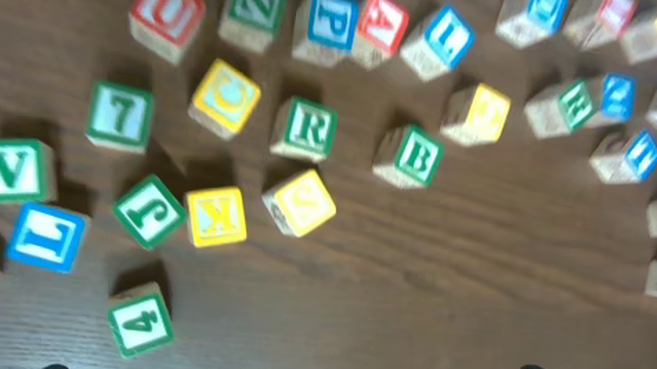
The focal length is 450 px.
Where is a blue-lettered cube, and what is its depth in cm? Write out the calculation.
Location: (327, 18)
Edge pixels: (294, 21), (355, 35)
Span in pixels = sqrt((355 - 294)^2 + (35 - 21)^2) = 63 px
Physical span ≈ 3.9 cm
Depth = focal length * physical span / span in pixels = 450 * 3.9 / 63 = 27.9 cm
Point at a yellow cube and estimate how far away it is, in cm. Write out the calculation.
Location: (219, 227)
Edge pixels: (213, 190), (219, 245)
Span in pixels = sqrt((219 - 213)^2 + (245 - 190)^2) = 55 px
Physical span ≈ 3.1 cm
Depth = focal length * physical span / span in pixels = 450 * 3.1 / 55 = 25.4 cm
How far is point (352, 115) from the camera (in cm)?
30.7
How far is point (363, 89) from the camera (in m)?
0.308
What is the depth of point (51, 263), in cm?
22.8
